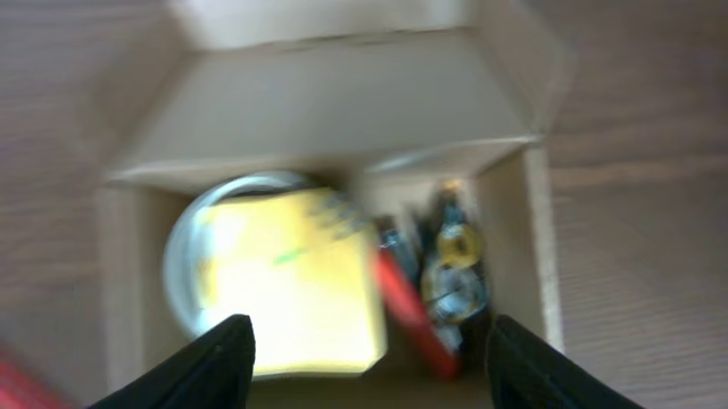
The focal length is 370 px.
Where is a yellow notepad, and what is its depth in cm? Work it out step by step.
Position in the image: (287, 274)
Endpoints: (279, 195), (299, 371)
Size in pixels = √((299 - 279)² + (371 - 195)²) = 177 px
Real size ≈ 7.8 cm
Distance from the camera = focal length · real size / size in pixels = 370 · 7.8 / 177 = 16.3 cm
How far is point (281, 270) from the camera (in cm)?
16.3
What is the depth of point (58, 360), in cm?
26.1
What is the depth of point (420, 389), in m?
0.224
